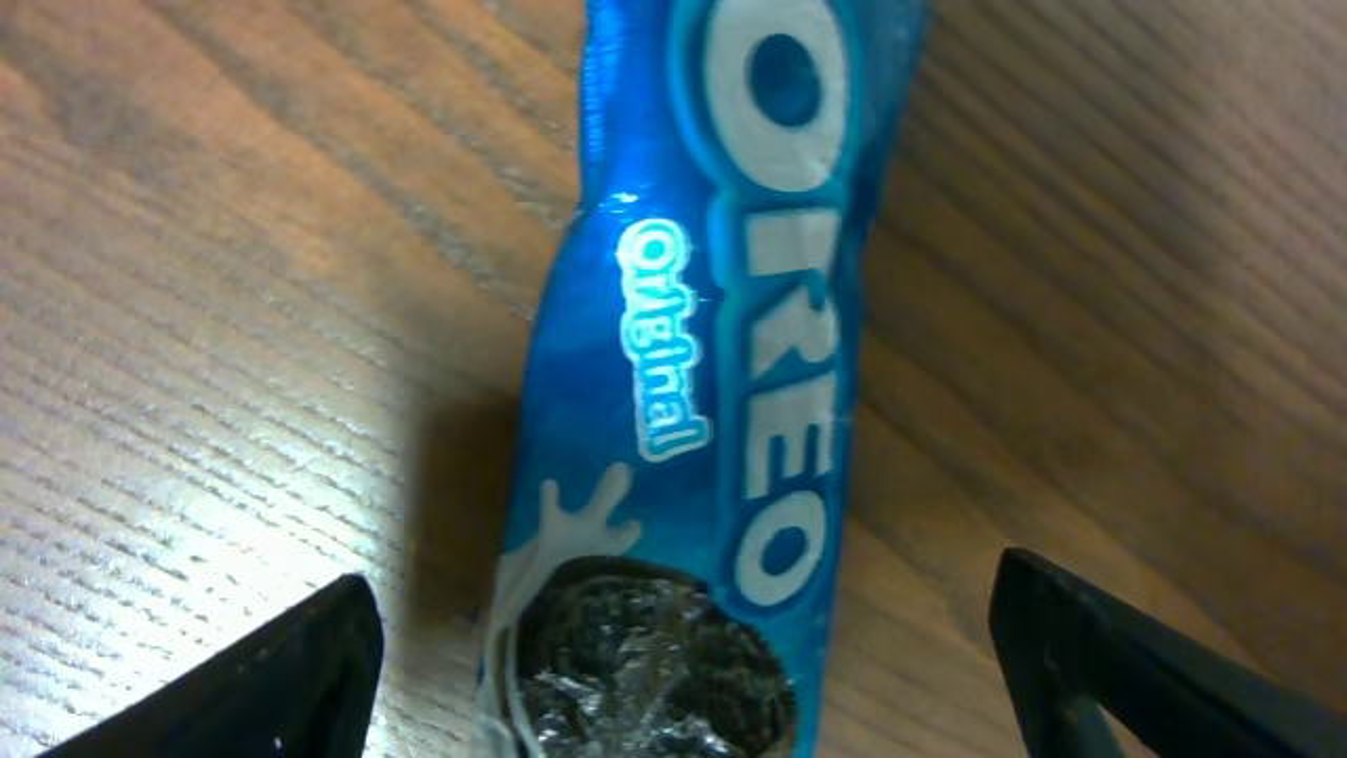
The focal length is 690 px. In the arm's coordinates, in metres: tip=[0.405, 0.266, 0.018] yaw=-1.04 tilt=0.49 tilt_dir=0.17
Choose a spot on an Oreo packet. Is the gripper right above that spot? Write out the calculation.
Oreo packet: at (661, 603)
Spot straight below the gripper: (665, 625)
Error right in the image ≈ -0.001 m
Error up in the image ≈ 0.004 m
Image right, in the arm's axes = (cos(yaw), sin(yaw)) = (cos(-1.04), sin(-1.04)) = (0.506, -0.862)
Image up, in the arm's axes = (-sin(yaw), cos(yaw)) = (0.862, 0.506)
Move = error right · image right + error up · image up = -0.001 · (0.506, -0.862) + 0.004 · (0.862, 0.506) = (0.003, 0.003) m
New position = tip + move = (0.405, 0.266) + (0.003, 0.003) = (0.408, 0.269) m
Length of the move = √(0.003² + 0.003²) = 0.004 m
Lined up (within 0.02 m)? 0.004 < 0.02, so yes
